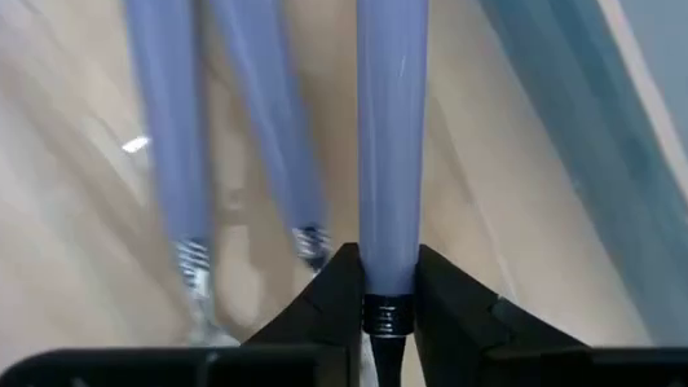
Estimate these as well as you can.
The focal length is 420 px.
[request] Guess how far the point at <574, 67> is from the lens.
1) 4.7 cm 2) 22.4 cm 3) 13.3 cm 4) 7.9 cm
[reply] 3)
[request] closer to camera: the point at <609, 267> or the point at <259, 333>?
1) the point at <259, 333> 2) the point at <609, 267>
[reply] 1)
[request] From this vantage point, how far off is the lilac-handled spoon at <392, 121>?
1) 8.3 cm 2) 14.4 cm 3) 25.2 cm 4) 43.9 cm
[reply] 1)
[request] Which is nearest the camera out of the point at <261, 140> and the point at <505, 339>?
1) the point at <261, 140> 2) the point at <505, 339>
[reply] 2)
